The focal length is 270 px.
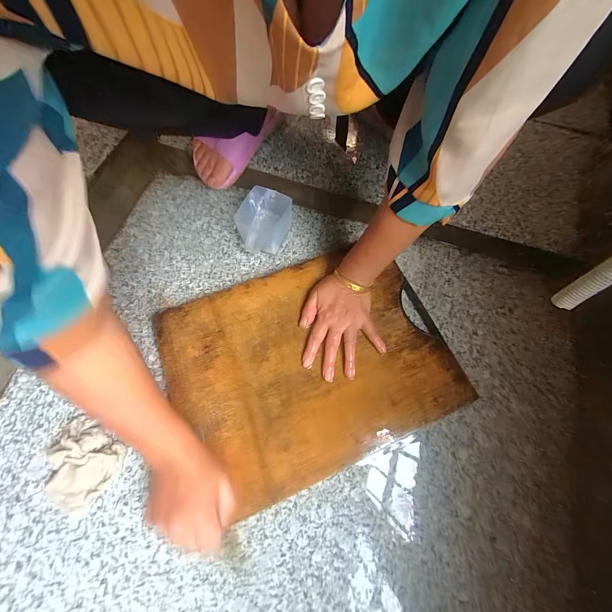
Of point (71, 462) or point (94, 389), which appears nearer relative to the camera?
point (94, 389)

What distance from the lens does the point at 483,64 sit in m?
0.159

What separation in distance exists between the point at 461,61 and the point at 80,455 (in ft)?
1.767

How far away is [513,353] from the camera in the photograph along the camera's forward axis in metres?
0.416

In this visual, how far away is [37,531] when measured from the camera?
325 millimetres

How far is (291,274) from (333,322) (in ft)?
0.364

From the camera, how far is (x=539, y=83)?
0.164m

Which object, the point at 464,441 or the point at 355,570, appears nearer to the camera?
the point at 355,570

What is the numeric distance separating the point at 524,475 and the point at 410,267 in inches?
13.24

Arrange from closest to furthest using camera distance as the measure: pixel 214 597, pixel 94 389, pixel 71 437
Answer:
pixel 94 389, pixel 214 597, pixel 71 437

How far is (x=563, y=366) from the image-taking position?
0.408 meters

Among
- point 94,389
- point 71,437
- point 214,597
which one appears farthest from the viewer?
point 71,437

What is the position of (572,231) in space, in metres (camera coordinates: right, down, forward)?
(0.443, -0.123, 0.446)

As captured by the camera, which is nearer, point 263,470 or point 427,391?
point 263,470

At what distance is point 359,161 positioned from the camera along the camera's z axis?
477 millimetres

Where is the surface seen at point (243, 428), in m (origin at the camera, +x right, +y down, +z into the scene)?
(-0.084, 0.163, 0.357)

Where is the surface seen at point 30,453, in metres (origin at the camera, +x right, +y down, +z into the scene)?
(-0.364, 0.195, 0.354)

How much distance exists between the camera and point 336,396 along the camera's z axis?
384mm

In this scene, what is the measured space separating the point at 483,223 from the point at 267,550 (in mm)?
579

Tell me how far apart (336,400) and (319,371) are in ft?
0.155

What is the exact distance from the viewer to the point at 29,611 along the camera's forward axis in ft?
0.985

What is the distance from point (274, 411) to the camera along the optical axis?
0.365 m

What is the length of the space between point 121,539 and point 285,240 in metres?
0.471
